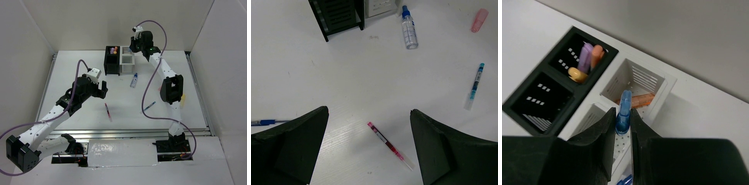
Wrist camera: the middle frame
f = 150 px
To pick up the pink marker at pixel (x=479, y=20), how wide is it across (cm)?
2.7 cm
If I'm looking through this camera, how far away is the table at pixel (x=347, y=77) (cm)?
38.1 cm
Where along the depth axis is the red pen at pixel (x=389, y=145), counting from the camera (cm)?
34.1 cm
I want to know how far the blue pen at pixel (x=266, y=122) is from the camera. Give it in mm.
337 mm
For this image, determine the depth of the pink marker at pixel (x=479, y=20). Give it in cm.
43.8 cm
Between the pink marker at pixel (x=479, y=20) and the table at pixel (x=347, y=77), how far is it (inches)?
16.4 in
